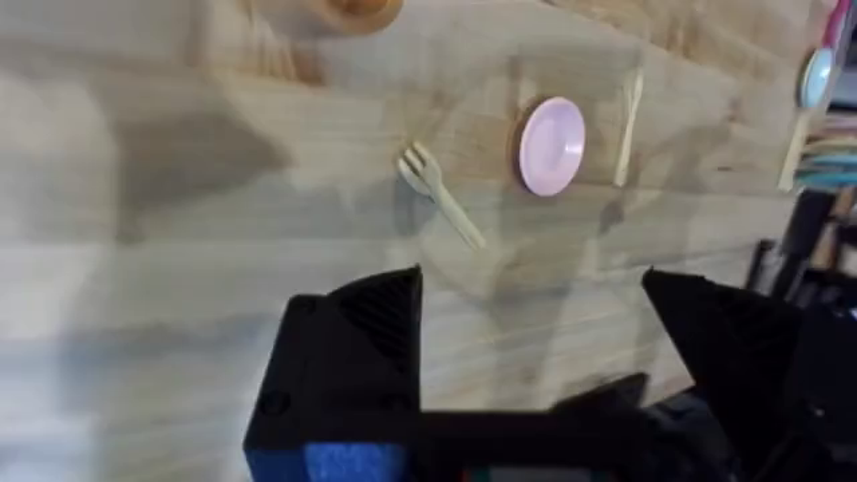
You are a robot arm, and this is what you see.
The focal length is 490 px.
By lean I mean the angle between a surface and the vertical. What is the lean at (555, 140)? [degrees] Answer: 86 deg
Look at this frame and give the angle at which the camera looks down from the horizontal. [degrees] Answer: 48 deg
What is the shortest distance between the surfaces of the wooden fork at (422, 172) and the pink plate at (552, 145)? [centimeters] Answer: 5.4 centimeters
